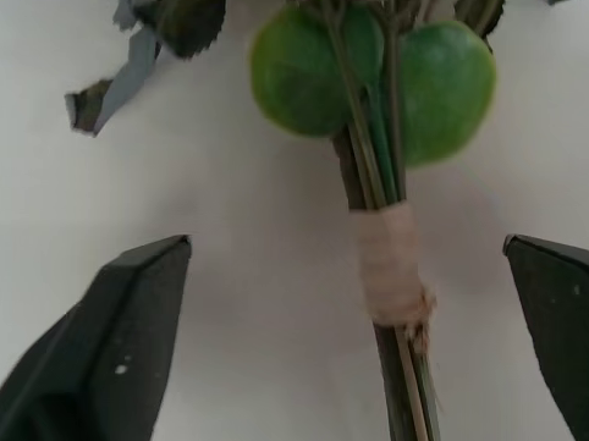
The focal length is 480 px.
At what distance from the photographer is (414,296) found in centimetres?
10.5

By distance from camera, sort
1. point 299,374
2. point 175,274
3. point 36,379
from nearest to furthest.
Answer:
point 36,379
point 175,274
point 299,374

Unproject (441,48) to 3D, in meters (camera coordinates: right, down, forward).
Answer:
(0.032, -0.037, 0.102)

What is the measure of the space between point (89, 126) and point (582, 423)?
0.13m

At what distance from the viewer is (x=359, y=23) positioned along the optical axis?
97 millimetres

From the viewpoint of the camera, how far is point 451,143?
10.6 cm

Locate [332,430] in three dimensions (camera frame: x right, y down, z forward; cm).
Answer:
(0.9, 5.1, 11.5)

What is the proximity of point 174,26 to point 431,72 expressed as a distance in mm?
59

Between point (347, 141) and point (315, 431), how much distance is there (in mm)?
69

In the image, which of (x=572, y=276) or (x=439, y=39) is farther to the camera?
(x=439, y=39)

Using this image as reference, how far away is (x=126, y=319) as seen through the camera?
0.228 ft

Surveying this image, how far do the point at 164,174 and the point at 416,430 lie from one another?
0.284 ft

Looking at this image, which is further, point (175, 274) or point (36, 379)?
point (175, 274)

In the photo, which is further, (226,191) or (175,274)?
(226,191)

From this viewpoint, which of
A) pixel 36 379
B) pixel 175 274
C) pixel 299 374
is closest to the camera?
pixel 36 379

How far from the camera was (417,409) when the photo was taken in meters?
0.10

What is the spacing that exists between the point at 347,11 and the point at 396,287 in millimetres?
59

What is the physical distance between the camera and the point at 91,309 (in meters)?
0.07

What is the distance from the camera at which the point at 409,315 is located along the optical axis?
0.10 metres

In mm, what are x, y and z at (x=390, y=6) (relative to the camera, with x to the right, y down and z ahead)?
(20, -44, 97)

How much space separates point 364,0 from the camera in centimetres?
9.6

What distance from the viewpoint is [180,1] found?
0.362 ft

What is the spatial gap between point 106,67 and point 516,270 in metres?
0.12
